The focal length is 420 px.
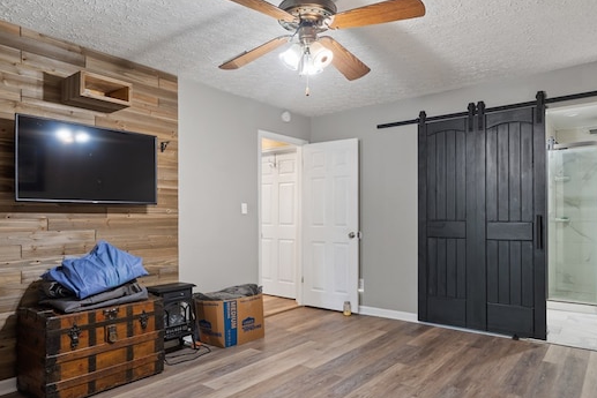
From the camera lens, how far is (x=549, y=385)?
274 cm

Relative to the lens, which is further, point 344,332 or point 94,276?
point 344,332

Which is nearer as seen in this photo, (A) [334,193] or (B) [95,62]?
(B) [95,62]

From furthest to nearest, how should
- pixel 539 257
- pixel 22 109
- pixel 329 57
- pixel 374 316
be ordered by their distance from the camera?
pixel 374 316 > pixel 539 257 > pixel 22 109 > pixel 329 57

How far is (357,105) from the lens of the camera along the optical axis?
16.2 ft

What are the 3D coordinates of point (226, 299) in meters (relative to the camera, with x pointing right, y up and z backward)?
(-0.64, -0.91, -3.80)

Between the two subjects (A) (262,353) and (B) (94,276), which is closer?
(B) (94,276)

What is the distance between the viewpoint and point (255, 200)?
4668 millimetres

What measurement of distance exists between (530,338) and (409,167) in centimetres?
204

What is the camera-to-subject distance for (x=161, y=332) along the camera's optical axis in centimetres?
311

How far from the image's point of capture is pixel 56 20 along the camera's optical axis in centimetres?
289

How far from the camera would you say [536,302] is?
147 inches

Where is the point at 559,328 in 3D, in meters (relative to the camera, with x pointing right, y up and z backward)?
(2.71, -1.35, -4.25)

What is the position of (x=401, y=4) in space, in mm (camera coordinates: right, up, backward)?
(480, 906, -1991)

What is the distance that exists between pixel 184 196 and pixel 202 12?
175cm

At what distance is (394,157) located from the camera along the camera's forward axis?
4727 mm

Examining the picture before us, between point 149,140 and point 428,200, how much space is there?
279 centimetres

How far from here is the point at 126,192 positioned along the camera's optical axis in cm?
343

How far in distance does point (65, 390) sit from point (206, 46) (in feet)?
8.29

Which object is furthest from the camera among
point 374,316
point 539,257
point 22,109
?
point 374,316

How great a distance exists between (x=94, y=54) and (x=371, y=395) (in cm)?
324

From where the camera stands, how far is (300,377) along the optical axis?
9.72 feet

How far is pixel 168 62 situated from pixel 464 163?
2923 mm
